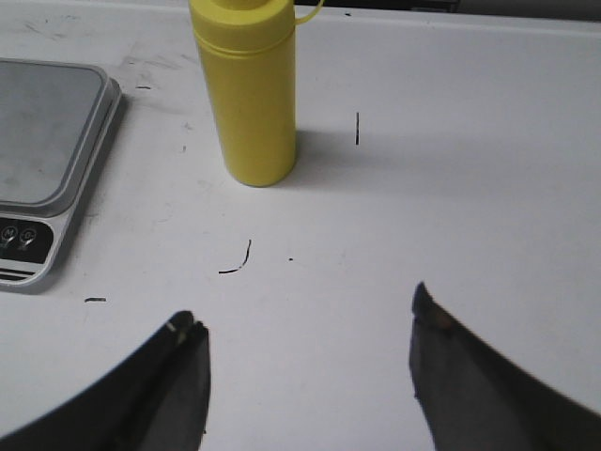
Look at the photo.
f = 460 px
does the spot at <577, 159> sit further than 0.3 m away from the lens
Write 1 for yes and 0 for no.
1
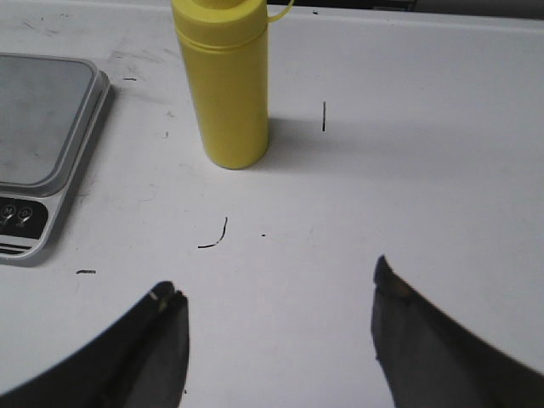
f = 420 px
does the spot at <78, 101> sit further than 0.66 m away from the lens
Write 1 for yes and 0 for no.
0
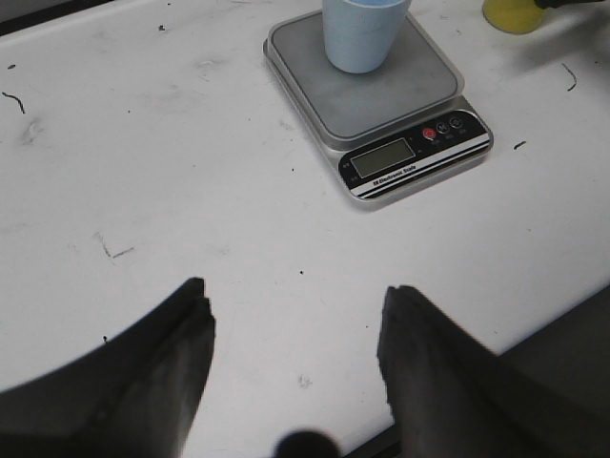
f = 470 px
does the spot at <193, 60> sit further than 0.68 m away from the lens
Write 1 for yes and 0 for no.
0
